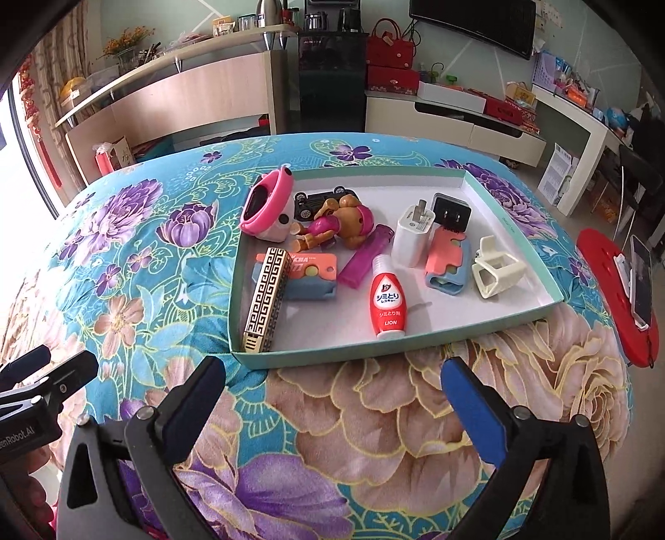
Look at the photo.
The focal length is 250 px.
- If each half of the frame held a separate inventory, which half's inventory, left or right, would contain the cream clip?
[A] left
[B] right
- B
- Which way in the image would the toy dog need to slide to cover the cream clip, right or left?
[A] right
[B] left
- A
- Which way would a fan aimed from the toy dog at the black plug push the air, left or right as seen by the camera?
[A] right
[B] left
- A
